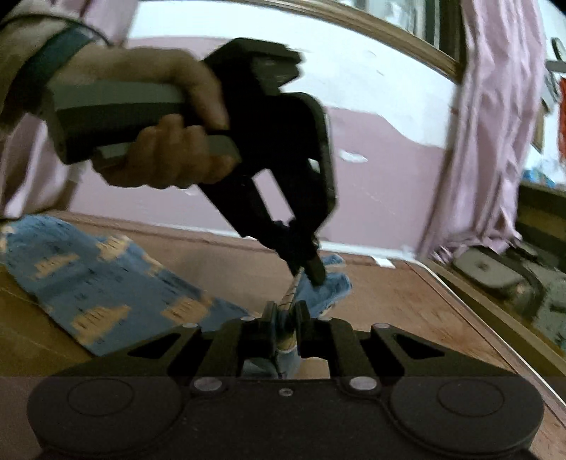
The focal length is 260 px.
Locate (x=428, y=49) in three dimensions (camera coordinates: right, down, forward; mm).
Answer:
(374, -518, 476)

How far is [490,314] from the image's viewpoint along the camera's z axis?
1.207ft

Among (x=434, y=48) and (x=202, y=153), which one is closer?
(x=202, y=153)

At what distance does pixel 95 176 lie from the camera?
0.49 m

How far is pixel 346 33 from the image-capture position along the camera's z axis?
466 mm

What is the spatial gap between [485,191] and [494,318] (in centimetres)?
32.2

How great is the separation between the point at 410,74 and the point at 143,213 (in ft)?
2.43

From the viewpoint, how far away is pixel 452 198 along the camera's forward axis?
0.55m

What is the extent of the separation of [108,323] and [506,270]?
698 millimetres

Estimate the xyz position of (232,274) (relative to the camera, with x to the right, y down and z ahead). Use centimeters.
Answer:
(-8.5, 4.5, 39.7)

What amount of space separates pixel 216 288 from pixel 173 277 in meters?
0.06

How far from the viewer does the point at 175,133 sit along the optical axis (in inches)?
4.54

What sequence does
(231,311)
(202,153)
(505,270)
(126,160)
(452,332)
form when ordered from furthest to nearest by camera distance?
(505,270), (452,332), (231,311), (202,153), (126,160)

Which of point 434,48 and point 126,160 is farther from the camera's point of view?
point 434,48

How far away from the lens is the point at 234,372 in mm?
63

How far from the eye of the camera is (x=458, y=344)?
1.027 feet

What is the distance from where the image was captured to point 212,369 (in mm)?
61

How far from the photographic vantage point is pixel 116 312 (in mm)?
236

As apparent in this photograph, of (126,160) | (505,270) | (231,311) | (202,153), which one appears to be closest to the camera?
(126,160)

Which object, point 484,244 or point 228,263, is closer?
point 228,263

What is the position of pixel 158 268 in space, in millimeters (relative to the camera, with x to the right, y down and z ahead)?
(-185, 33, 345)

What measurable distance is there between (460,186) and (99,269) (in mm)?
749

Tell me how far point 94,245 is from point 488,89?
92.7cm
